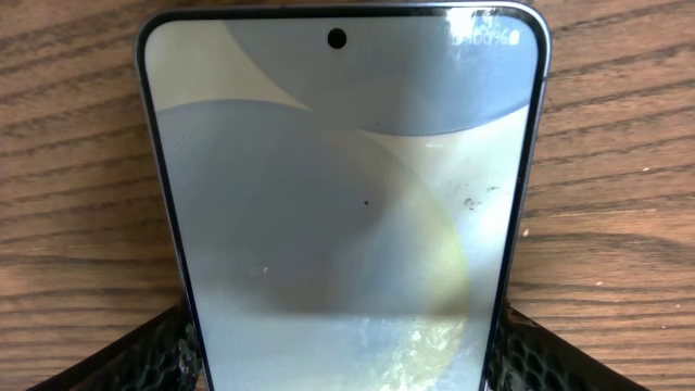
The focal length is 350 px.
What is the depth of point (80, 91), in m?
0.075
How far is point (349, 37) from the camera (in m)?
0.064
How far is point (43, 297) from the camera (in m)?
0.096
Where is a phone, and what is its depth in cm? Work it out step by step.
Position in the image: (343, 114)
Endpoints: (166, 202), (522, 195)
Span in the image = sqrt((522 - 166)**2 + (202 - 195)**2) = 356 px
Physical span ~ 7.6 cm
Distance from the camera = focal length * physical span / span in the image = 350 * 7.6 / 356 = 7.5 cm
